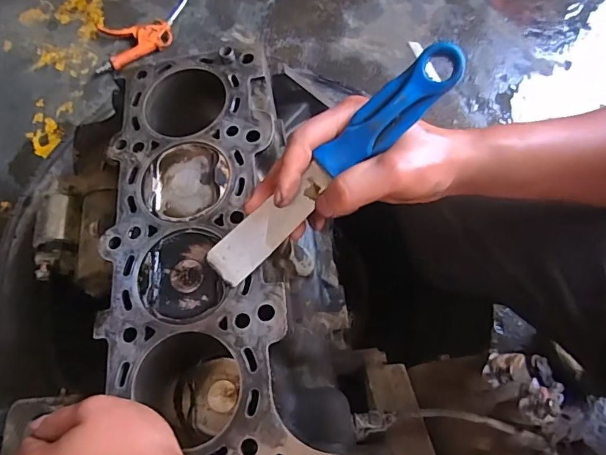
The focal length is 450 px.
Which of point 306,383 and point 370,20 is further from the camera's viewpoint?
point 370,20

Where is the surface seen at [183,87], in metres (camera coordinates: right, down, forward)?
(-0.121, -0.140, 0.451)

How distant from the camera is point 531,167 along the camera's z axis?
0.326m

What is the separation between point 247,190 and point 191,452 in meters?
0.188

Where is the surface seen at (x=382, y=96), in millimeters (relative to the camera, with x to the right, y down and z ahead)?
(49, -81, 284)

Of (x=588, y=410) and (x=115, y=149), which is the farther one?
(x=588, y=410)

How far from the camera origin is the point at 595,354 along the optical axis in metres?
0.438

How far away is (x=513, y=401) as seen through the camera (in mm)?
400

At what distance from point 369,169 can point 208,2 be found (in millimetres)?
727

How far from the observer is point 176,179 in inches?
14.30

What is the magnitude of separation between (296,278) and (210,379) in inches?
4.87

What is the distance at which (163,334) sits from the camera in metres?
0.310

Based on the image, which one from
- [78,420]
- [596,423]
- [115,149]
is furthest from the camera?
[596,423]

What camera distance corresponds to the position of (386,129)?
28.7 cm

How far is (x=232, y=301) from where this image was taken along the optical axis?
314 millimetres

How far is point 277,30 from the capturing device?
0.839m

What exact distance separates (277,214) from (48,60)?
718 mm

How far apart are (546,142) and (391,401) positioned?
0.824 ft

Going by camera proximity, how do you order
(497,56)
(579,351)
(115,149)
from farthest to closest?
(497,56) → (579,351) → (115,149)

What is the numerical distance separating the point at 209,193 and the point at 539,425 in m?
0.342

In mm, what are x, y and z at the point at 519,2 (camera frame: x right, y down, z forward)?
(412, -430, 900)

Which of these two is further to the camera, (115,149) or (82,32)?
(82,32)

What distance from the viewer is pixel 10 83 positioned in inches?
30.69
